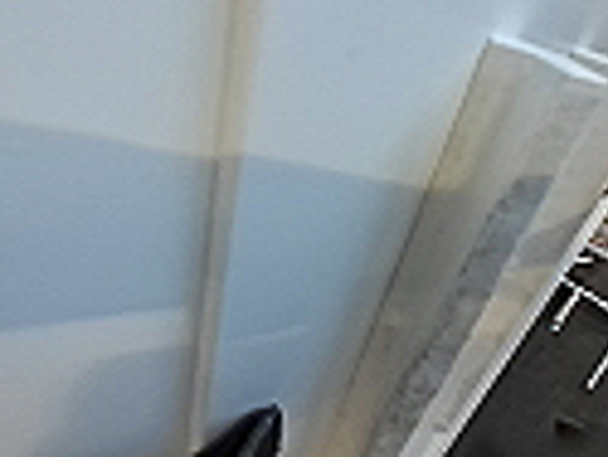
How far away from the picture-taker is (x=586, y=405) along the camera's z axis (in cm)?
142.5

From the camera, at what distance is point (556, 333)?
173.2cm

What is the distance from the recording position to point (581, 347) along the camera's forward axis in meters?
1.675

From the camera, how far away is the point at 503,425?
131.9 cm

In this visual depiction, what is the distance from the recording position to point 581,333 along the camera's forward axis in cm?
175.2

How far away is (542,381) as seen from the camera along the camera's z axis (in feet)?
4.907

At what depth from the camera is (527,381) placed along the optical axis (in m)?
1.487
